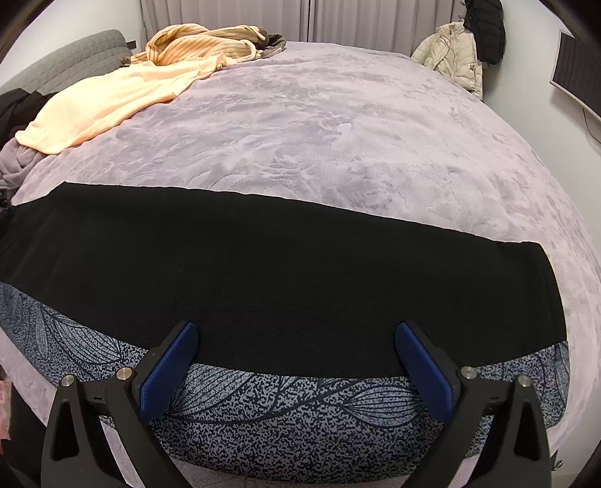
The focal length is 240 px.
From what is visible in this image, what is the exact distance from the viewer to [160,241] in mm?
131

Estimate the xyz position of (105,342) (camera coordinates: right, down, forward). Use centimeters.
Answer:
(-10.9, 5.4, 8.9)

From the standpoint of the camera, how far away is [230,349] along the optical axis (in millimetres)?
95

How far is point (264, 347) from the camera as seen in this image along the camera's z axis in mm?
97

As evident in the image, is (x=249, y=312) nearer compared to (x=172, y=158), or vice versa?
(x=249, y=312)

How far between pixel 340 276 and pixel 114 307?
132mm

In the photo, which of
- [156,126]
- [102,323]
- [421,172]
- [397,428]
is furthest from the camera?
[156,126]

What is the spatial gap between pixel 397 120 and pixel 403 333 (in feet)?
0.97

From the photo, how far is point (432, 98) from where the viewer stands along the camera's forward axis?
391mm

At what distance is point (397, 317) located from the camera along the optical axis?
0.348 ft

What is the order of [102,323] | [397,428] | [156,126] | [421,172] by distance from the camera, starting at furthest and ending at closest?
[156,126] > [421,172] > [102,323] > [397,428]

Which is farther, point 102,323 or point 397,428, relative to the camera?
point 102,323

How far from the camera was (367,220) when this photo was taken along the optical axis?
0.460ft

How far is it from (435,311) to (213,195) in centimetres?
15.3

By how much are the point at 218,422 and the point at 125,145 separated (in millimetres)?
380

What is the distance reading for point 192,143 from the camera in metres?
0.24

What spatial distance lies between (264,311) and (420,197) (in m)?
0.15

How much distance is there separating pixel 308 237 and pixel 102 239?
15.4 cm

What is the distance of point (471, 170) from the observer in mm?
207

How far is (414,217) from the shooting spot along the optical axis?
160 mm

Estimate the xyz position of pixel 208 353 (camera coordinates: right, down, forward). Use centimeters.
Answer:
(-4.2, 5.0, 9.4)

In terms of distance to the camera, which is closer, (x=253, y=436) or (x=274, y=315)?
(x=253, y=436)

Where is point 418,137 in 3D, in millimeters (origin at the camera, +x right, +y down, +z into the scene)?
(148, -134, 247)
